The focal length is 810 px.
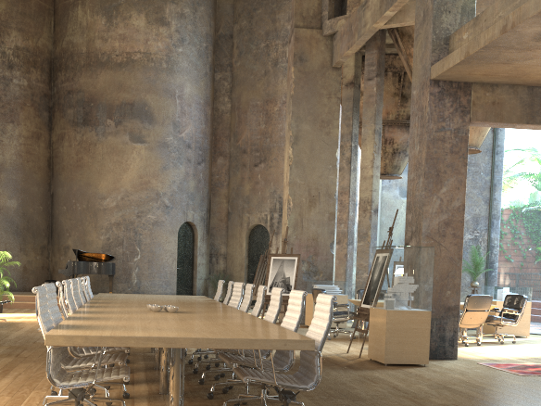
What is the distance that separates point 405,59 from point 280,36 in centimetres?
937

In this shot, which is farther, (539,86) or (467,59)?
(539,86)

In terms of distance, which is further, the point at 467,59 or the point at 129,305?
the point at 467,59

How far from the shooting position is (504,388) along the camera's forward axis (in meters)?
8.57

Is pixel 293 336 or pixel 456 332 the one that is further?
pixel 456 332

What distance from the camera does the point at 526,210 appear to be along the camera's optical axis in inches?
1438

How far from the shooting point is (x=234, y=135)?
86.8 ft

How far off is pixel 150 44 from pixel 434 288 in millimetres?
15477

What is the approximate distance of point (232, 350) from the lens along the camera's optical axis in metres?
7.02

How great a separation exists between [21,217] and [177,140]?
5.18m

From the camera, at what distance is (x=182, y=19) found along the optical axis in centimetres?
2521

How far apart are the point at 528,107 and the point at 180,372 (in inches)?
315

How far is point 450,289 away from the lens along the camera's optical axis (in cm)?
1151

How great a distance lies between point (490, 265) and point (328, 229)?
14091mm

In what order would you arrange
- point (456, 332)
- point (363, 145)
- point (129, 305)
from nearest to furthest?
point (129, 305) → point (456, 332) → point (363, 145)

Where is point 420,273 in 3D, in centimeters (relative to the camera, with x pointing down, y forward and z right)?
(505, 5805, 1057)

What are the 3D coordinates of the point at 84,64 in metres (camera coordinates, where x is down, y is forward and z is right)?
(-4.01, 24.66, -5.47)

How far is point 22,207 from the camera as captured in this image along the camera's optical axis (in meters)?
24.3

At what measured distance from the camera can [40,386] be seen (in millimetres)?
7497

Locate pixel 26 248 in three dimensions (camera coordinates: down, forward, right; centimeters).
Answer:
(136, 2432, -735)

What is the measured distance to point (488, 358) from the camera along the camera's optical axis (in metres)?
11.9

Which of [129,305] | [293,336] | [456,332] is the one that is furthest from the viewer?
[456,332]

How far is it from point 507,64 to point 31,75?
57.1 feet
